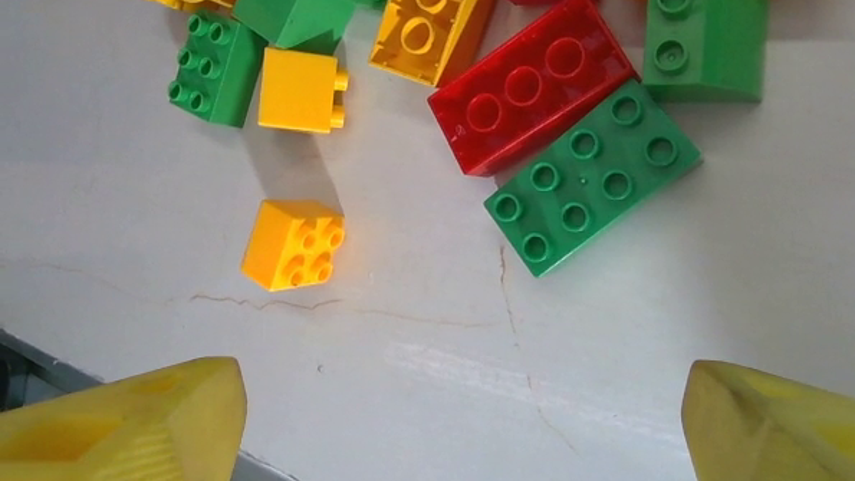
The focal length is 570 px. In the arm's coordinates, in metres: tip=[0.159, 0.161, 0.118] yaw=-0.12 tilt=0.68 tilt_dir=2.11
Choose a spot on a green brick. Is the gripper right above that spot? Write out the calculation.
Green brick: at (594, 181)
Where the gripper would land: (607, 301)
Offset right in the image ≈ 0.000 m
Offset up in the image ≈ 0.040 m
Image right, in the arm's axes = (cos(yaw), sin(yaw)) = (cos(-0.12), sin(-0.12)) = (0.993, -0.120)
Image up, in the arm's axes = (-sin(yaw), cos(yaw)) = (0.120, 0.993)
Move = offset right × image right + offset up × image up = 0.000 × (0.993, -0.120) + 0.040 × (0.120, 0.993) = (0.005, 0.040) m
Target = tip + move = (0.159, 0.161) + (0.005, 0.040) = (0.164, 0.201) m
Distance to move = √(0.005² + 0.040²) = 0.040 m
Lined up (within 0.02 m)? 0.040 ≥ 0.02, so no
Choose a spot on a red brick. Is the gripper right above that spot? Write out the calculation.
Red brick: at (532, 82)
Where the gripper would land: (607, 301)
Offset right in the image ≈ -0.019 m
Offset up in the image ≈ 0.073 m
Image right, in the arm's axes = (cos(yaw), sin(yaw)) = (cos(-0.12), sin(-0.12)) = (0.993, -0.120)
Image up, in the arm's axes = (-sin(yaw), cos(yaw)) = (0.120, 0.993)
Move = offset right × image right + offset up × image up = -0.019 × (0.993, -0.120) + 0.073 × (0.120, 0.993) = (-0.010, 0.075) m
Target = tip + move = (0.159, 0.161) + (-0.010, 0.075) = (0.149, 0.236) m
Distance to move = √((-0.010)² + 0.075²) = 0.076 m
Lined up (within 0.02 m)? 0.076 ≥ 0.02, so no
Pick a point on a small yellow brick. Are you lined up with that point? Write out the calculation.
Small yellow brick: at (293, 243)
Where the gripper would land: (607, 301)
Offset right in the image ≈ -0.114 m
Offset up in the image ≈ 0.018 m
Image right, in the arm's axes = (cos(yaw), sin(yaw)) = (cos(-0.12), sin(-0.12)) = (0.993, -0.120)
Image up, in the arm's axes = (-sin(yaw), cos(yaw)) = (0.120, 0.993)
Move = offset right × image right + offset up × image up = -0.114 × (0.993, -0.120) + 0.018 × (0.120, 0.993) = (-0.111, 0.032) m
Target = tip + move = (0.159, 0.161) + (-0.111, 0.032) = (0.048, 0.193) m
Distance to move = √((-0.111)² + 0.032²) = 0.116 m
Lined up (within 0.02 m)? 0.116 ≥ 0.02, so no
